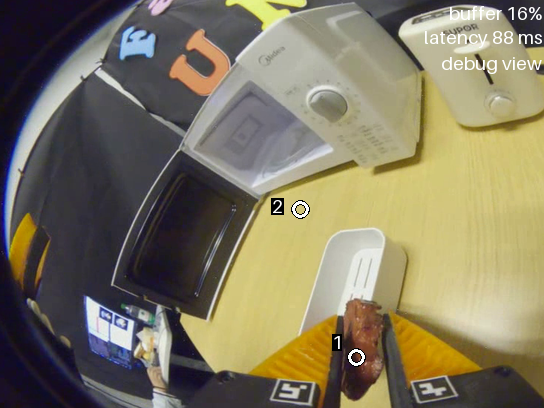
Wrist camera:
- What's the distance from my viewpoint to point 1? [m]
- 0.090 m
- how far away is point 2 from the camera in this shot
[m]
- 0.403 m
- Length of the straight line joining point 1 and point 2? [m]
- 0.323 m
